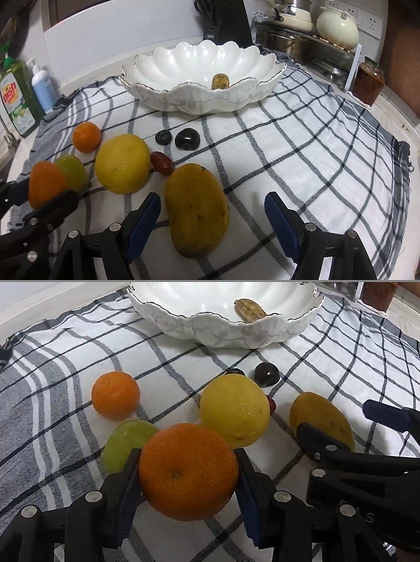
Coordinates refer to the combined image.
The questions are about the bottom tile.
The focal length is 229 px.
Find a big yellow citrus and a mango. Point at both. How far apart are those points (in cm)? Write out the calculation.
Big yellow citrus: pixel (235, 409), depth ≈ 15.3 cm
Mango: pixel (320, 420), depth ≈ 15.9 cm
Gap across the image ≈ 7.4 cm
Depth gap = 15.9 - 15.3 = 0.6 cm
Total distance = √(gap across the image² + depth gap²) = √(7.4² + 0.6²) = 7.4 cm
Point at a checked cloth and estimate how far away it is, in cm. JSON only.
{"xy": [60, 478], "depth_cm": 16.2}
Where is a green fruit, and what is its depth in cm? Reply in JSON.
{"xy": [122, 444], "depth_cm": 13.9}
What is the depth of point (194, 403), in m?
0.221
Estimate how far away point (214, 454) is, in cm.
9.4
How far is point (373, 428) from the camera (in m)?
0.186
